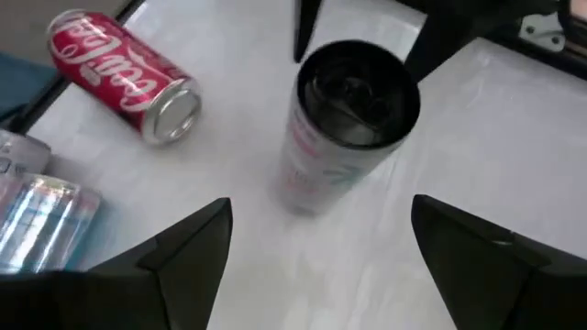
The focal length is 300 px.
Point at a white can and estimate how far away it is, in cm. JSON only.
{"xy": [326, 163], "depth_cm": 14.5}
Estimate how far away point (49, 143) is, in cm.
26.3
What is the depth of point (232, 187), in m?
0.27
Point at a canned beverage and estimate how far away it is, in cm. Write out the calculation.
Position in the image: (106, 60)
Edge pixels: (100, 99), (145, 44)
Size in pixels = sqrt((145 - 100)**2 + (99 - 44)**2) = 71 px
Real size ~ 5.6 cm
Depth = focal length * real size / size in pixels = 300 * 5.6 / 71 = 23.7 cm
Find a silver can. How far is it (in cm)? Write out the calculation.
Position in the image: (25, 154)
Edge pixels: (25, 137), (25, 171)
Size in pixels = 171 - 137 = 34 px
Real size ~ 2.5 cm
Depth = focal length * real size / size in pixels = 300 * 2.5 / 34 = 22.1 cm
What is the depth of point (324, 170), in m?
0.15
